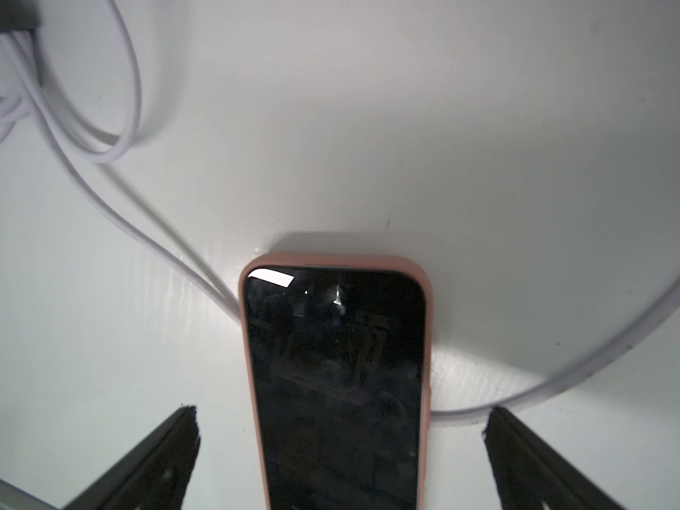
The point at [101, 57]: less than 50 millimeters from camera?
no
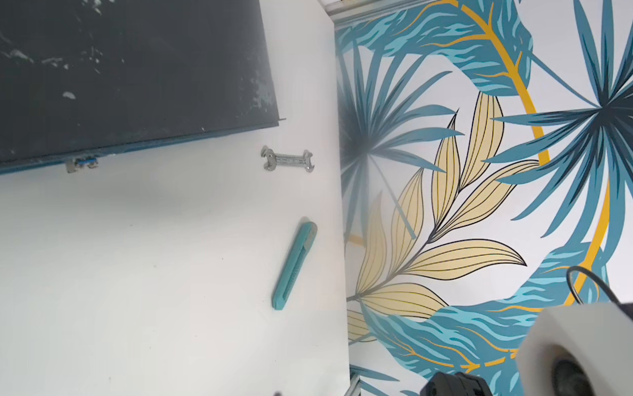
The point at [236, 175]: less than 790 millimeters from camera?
yes
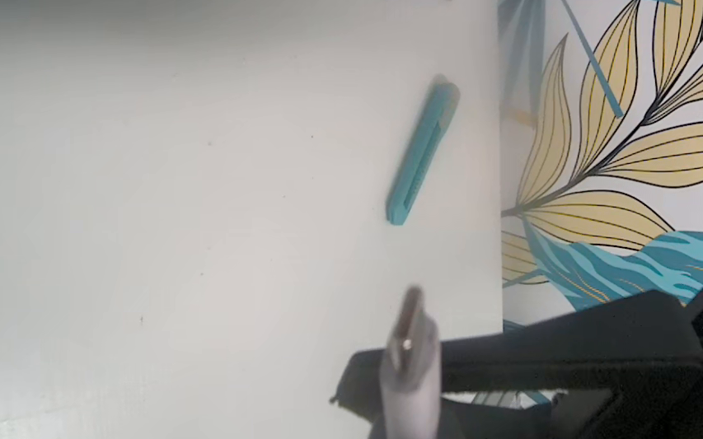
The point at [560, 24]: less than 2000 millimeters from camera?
yes
